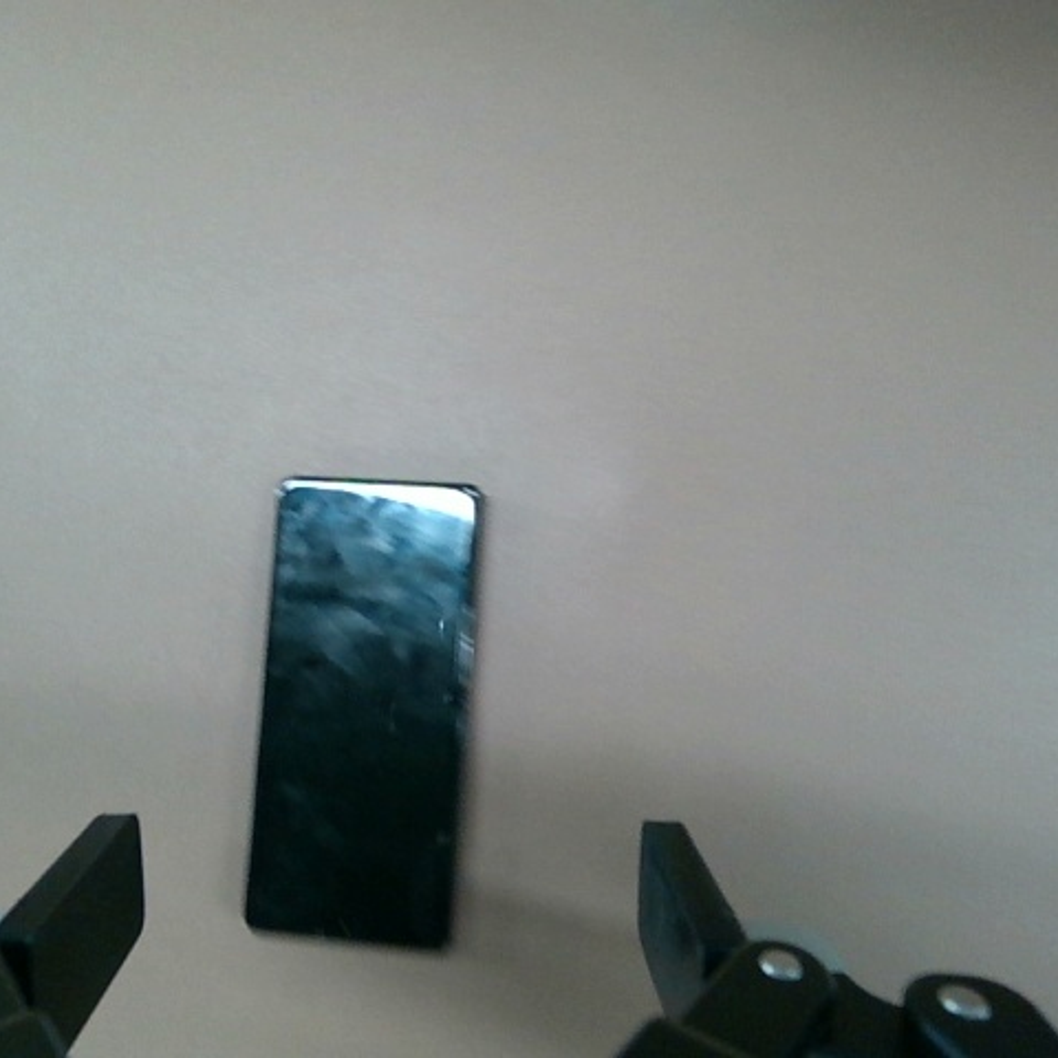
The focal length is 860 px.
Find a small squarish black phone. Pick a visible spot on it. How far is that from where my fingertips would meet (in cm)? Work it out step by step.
Where the fingertips would meet: at (398, 843), depth ≈ 16.4 cm
Small squarish black phone: at (369, 662), depth ≈ 29.4 cm
Forward = object depth - fingertip depth = 29.4 - 16.4 = 13.0 cm
Right of the fingertips ≈ -1.9 cm
Down from the fingertips ≈ -1.5 cm
Distance = √(forward² + right² + down²) = √(13.0² + (-1.9)² + (-1.5)²) = 13.2 cm
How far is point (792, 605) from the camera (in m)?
0.292
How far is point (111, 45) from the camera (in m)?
0.331
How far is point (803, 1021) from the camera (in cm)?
9.5
